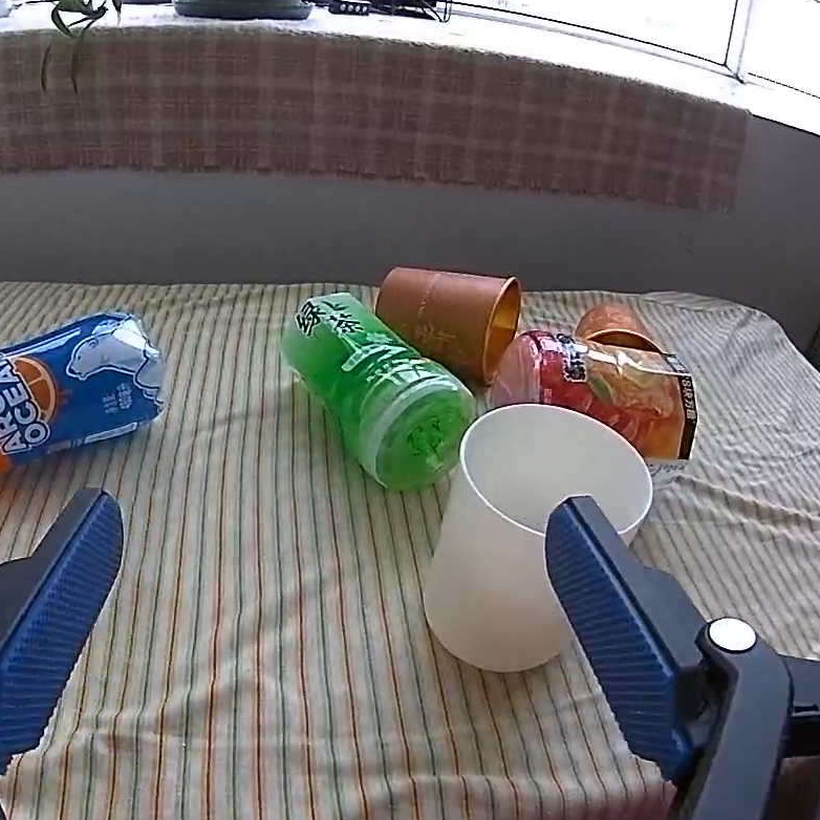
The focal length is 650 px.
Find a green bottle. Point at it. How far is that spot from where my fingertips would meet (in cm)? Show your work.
Where the fingertips would meet: at (327, 500), depth ≈ 13.1 cm
Green bottle: at (404, 412), depth ≈ 30.0 cm
Forward = object depth - fingertip depth = 30.0 - 13.1 = 16.9 cm
Right of the fingertips ≈ 3.5 cm
Down from the fingertips ≈ 0.3 cm
Distance = sqrt(forward^2 + right^2 + down^2) = sqrt(16.9^2 + 3.5^2 + 0.3^2) = 17.3 cm
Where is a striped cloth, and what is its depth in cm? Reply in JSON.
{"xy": [263, 739], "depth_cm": 20.4}
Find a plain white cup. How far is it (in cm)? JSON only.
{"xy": [491, 607], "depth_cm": 21.7}
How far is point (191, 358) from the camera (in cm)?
41.6
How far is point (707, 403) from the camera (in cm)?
41.8
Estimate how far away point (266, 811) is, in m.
0.179
